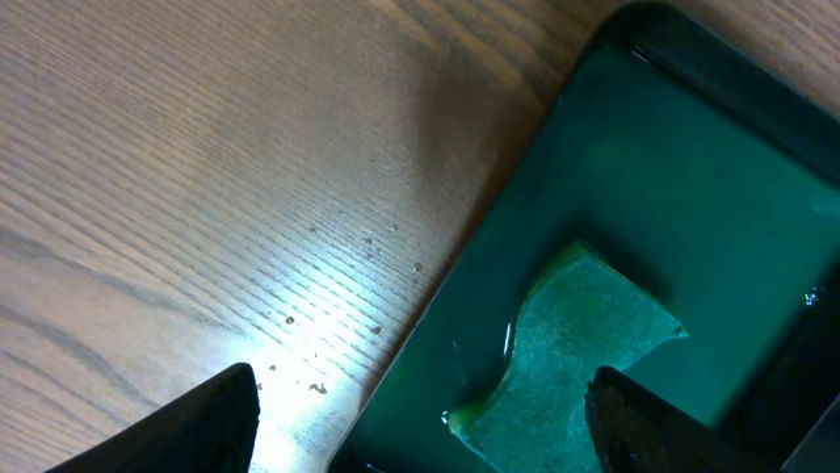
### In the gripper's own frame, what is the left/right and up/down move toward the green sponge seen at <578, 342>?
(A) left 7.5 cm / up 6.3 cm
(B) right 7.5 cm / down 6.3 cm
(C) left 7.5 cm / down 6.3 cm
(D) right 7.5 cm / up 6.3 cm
B

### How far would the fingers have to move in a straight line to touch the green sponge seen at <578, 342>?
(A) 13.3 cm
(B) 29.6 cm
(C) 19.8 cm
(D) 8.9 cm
A

